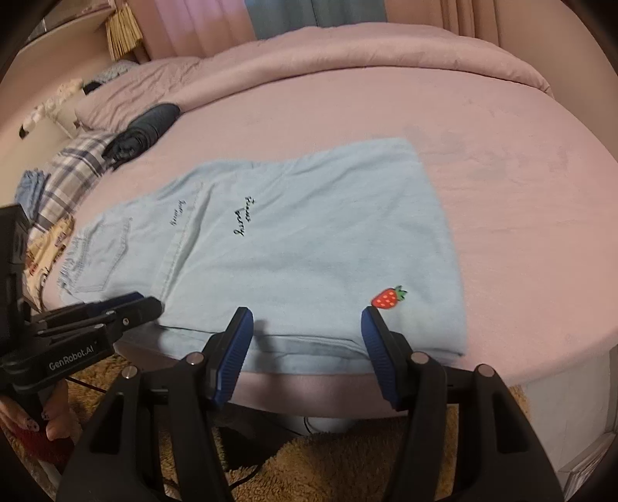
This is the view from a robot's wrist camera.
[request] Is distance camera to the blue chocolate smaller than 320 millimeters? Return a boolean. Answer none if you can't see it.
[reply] none
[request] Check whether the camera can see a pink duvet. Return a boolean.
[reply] True
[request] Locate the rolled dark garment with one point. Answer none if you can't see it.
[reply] [145, 129]
